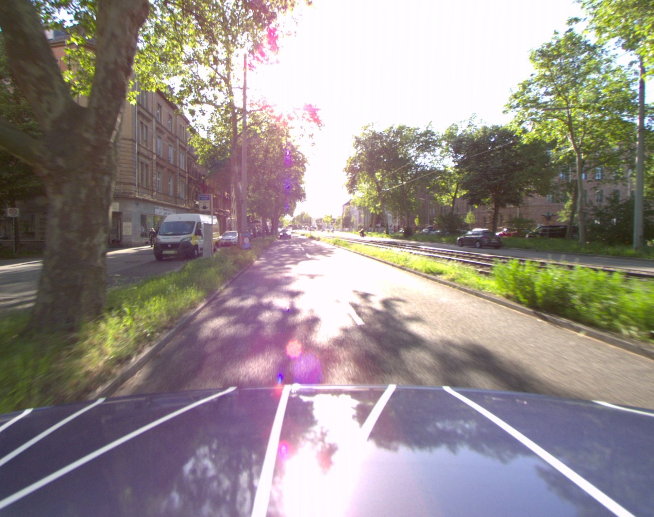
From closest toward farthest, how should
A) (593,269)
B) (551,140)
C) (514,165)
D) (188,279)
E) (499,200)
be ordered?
(188,279), (593,269), (551,140), (514,165), (499,200)

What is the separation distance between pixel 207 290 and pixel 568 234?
32935mm

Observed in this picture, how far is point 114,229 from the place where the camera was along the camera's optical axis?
23.2 metres

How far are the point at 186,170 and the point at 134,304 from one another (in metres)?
36.4

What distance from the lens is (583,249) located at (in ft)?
73.1

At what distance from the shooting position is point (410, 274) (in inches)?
420

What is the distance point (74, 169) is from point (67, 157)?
142 mm

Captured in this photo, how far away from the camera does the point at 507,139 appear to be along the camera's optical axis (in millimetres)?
35116

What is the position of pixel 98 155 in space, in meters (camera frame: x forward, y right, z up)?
(3.21, -2.69, 1.20)

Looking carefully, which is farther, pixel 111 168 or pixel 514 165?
pixel 514 165

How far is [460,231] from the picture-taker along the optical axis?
4316cm

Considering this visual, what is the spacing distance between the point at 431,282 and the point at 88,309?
813 centimetres

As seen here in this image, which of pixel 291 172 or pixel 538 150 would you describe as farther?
pixel 291 172

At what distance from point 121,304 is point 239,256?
10.1 metres

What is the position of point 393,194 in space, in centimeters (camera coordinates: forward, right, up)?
(5605, 1122, 1154)

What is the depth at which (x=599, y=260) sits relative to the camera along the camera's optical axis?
17442mm

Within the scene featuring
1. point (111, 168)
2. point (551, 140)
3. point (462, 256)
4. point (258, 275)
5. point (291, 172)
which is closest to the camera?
point (111, 168)

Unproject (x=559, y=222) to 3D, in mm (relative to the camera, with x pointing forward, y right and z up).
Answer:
(56108, 37503, 6286)

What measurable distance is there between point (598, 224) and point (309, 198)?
46745 mm

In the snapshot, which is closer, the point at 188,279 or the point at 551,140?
the point at 188,279

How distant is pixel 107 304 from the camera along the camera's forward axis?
4144 mm

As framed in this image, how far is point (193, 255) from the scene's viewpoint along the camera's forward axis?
1475cm

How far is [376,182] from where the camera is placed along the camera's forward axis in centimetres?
5815
